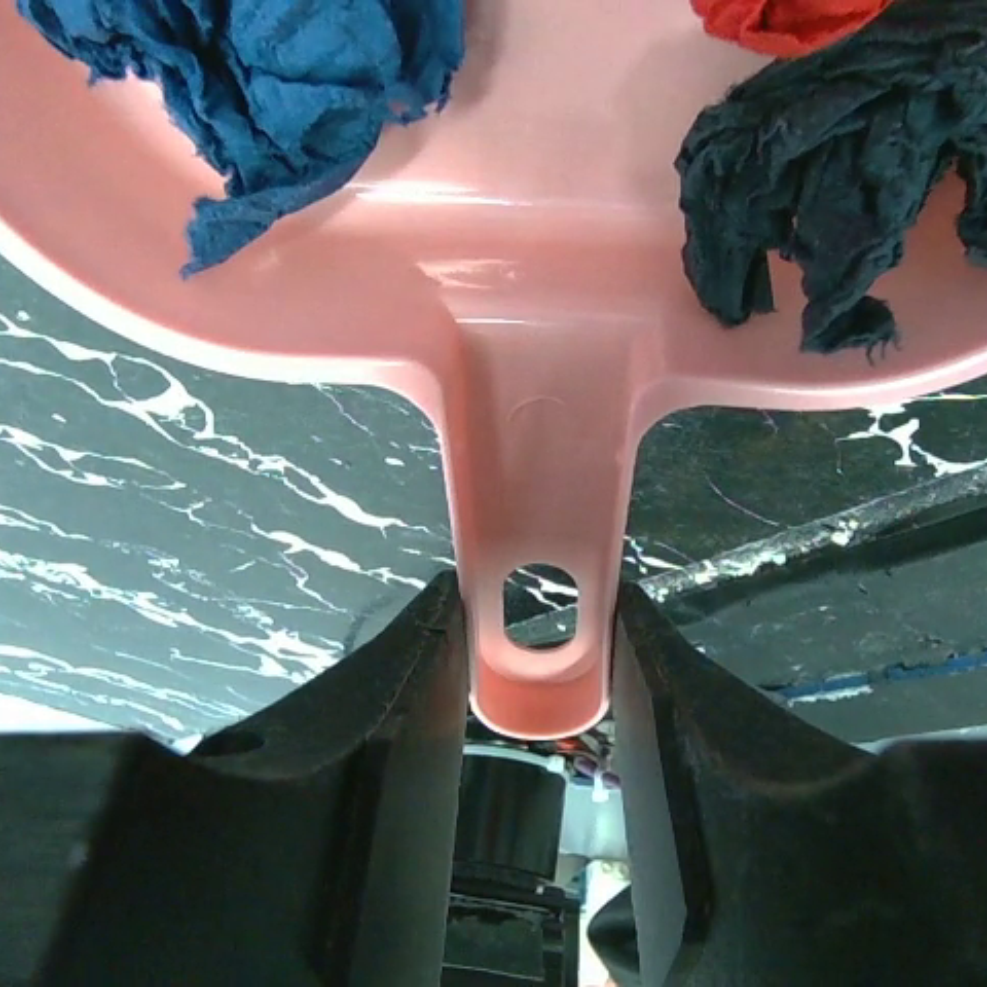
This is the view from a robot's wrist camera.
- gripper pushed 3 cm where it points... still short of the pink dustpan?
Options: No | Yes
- No
